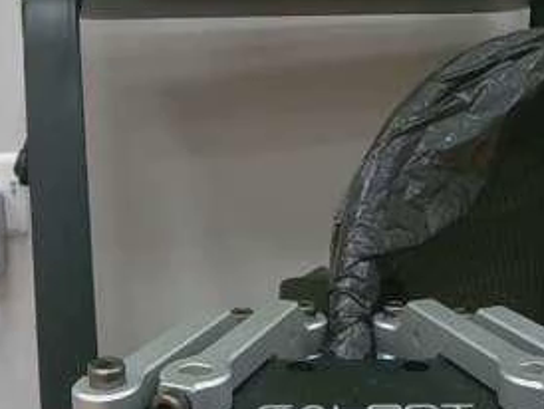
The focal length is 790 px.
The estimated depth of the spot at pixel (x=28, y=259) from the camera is 32.8 in.
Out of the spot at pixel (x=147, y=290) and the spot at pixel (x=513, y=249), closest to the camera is the spot at pixel (x=513, y=249).
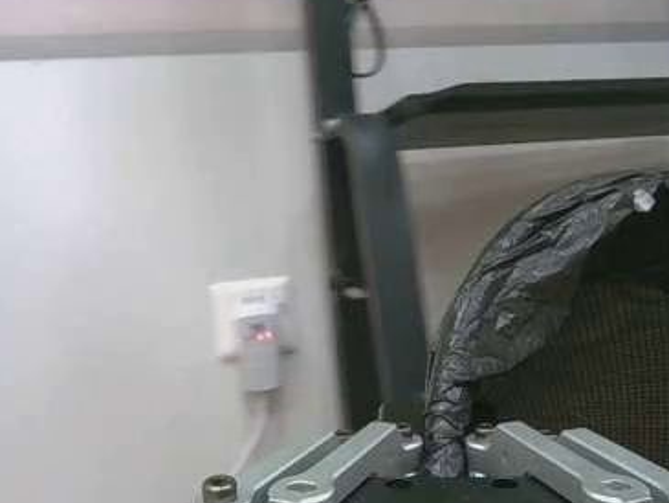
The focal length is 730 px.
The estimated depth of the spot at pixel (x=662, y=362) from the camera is 11.5 in.
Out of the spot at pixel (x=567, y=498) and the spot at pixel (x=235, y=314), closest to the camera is the spot at pixel (x=567, y=498).
